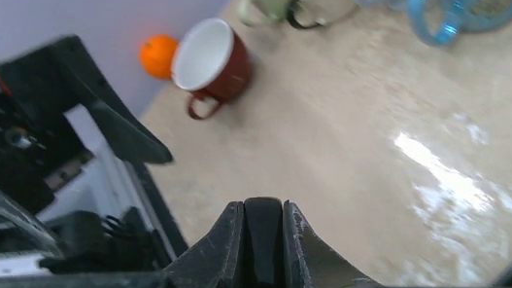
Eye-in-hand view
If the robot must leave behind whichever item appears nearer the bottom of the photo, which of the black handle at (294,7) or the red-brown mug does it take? The black handle
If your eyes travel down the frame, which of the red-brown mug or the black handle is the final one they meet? The red-brown mug
